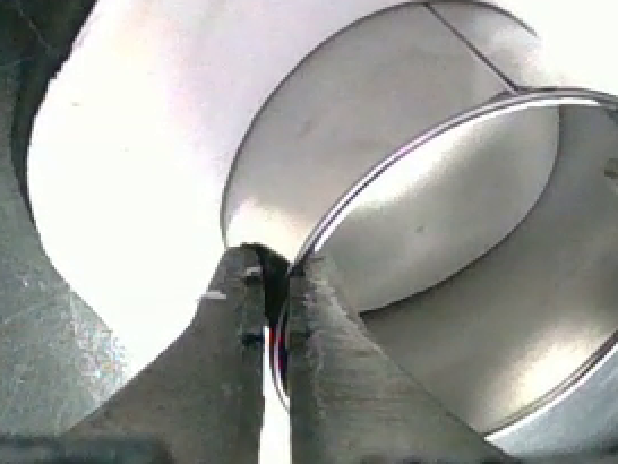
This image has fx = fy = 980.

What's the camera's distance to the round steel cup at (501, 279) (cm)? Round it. I'd say 18 centimeters.
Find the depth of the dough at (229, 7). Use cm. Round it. Its depth is about 14 centimeters.
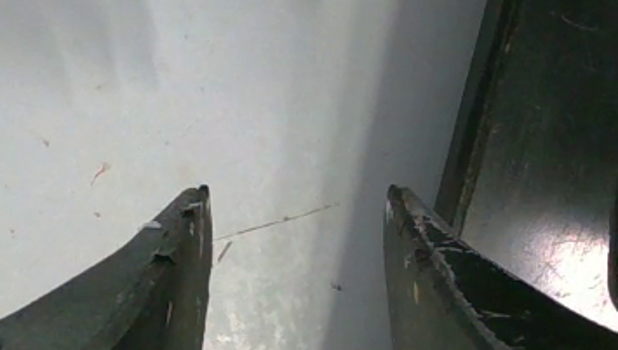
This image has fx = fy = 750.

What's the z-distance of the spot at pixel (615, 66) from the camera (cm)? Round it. Estimated at 20 centimeters.
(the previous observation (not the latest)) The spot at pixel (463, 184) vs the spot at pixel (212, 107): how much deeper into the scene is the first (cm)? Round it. 3 centimeters behind.
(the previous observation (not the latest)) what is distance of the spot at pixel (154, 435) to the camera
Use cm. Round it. It's roughly 8 centimeters from the lens.
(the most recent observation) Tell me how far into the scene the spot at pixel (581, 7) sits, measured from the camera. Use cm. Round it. It's roughly 19 centimeters from the lens.
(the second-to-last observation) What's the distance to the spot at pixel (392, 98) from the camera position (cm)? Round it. Depth: 13 centimeters.
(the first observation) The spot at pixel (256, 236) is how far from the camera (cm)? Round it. It's roughly 15 centimeters from the lens.
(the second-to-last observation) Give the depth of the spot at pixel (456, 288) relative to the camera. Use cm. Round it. Depth: 18 centimeters.
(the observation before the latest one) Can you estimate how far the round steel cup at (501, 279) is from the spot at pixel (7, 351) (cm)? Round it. Close to 9 centimeters.
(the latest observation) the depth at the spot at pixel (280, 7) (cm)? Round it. 16 centimeters from the camera.
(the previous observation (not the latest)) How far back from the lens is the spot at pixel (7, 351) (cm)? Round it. Close to 17 centimeters.
